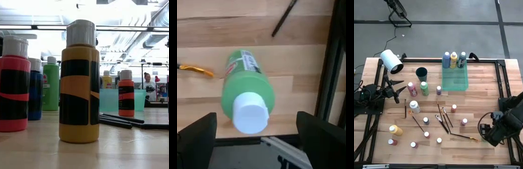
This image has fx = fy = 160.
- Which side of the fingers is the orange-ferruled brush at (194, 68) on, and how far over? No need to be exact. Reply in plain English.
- Taken left-right from the claw, the orange-ferruled brush at (194, 68) is located 92 mm to the left.
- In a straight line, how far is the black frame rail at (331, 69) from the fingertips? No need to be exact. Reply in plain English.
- Straight-line range from the fingertips to the black frame rail at (331, 69): 197 mm.
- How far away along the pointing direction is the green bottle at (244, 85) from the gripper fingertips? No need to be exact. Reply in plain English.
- The gripper's remaining advance to be level with the green bottle at (244, 85) is 32 mm.
